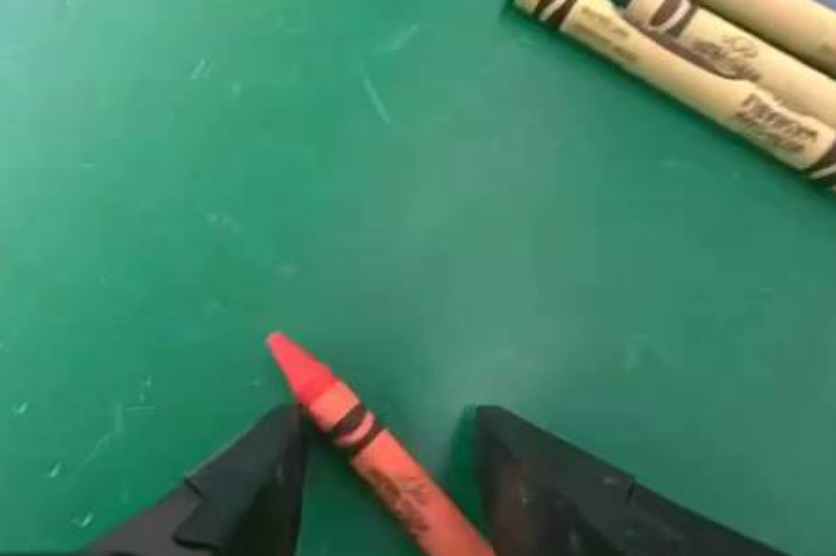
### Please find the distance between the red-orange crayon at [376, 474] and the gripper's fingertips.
9 millimetres

